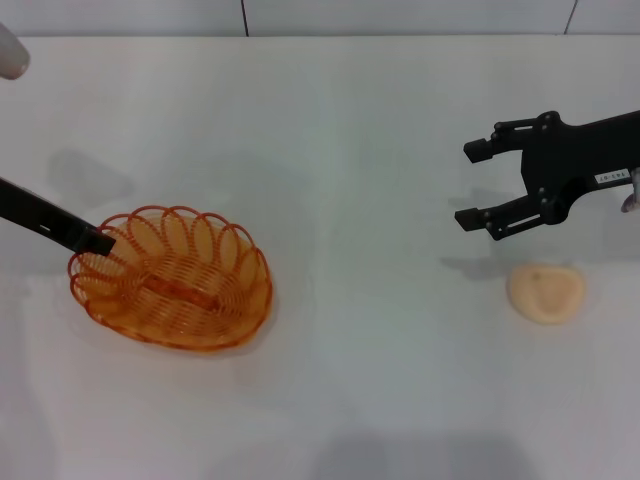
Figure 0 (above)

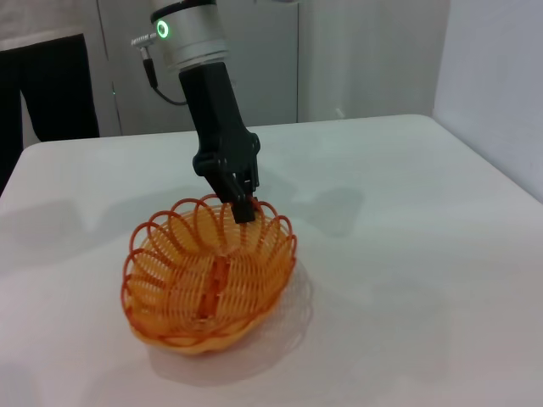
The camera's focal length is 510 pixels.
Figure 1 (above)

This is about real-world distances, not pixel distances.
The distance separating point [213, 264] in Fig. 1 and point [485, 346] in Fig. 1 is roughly 9 inches.
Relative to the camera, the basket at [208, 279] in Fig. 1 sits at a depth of 17 inches.
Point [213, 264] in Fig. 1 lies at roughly 18 inches from the camera.
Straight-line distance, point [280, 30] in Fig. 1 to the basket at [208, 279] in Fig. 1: 58 inches.
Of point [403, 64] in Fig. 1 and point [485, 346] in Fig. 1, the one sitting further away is point [403, 64] in Fig. 1.
